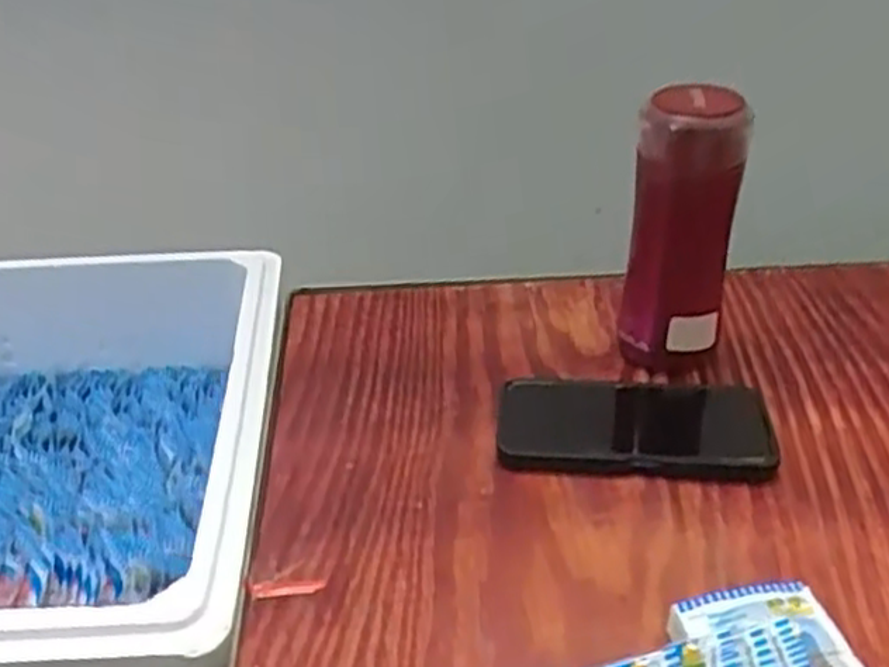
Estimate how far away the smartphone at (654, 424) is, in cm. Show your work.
Opposite edges: (497, 427), (776, 436)
Real span parallel to the image plane ≈ 17.7 cm
Apparent span = sqrt((776 - 497)^2 + (436 - 427)^2) = 279 px
Focal length ≈ 930 px
Distance = focal length * real span / apparent span = 930 * 17.7 / 279 = 59.0 cm
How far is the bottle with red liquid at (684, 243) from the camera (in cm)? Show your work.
Opposite edges: (694, 82), (663, 370)
Real span parallel to the image plane ≈ 19.3 cm
Apparent span = sqrt((694 - 663)^2 + (370 - 82)^2) = 290 px
Distance = focal length * real span / apparent span = 930 * 19.3 / 290 = 61.9 cm
